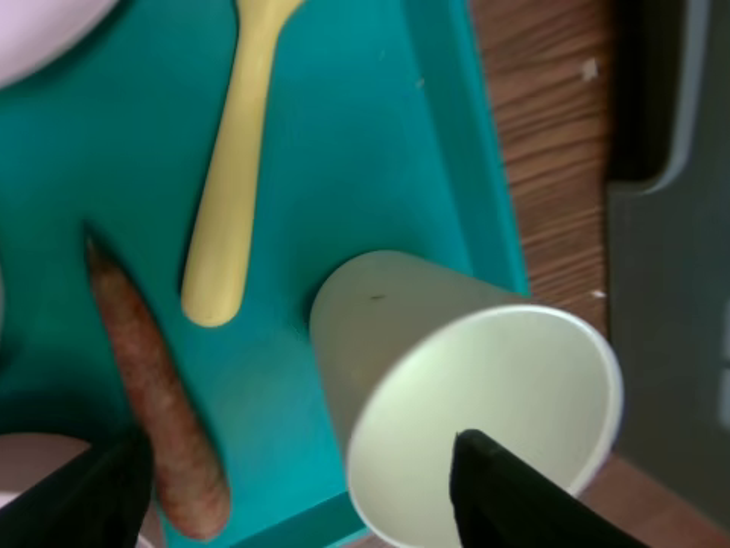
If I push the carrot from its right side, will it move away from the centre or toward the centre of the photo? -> away from the centre
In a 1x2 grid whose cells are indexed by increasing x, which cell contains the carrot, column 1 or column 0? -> column 0
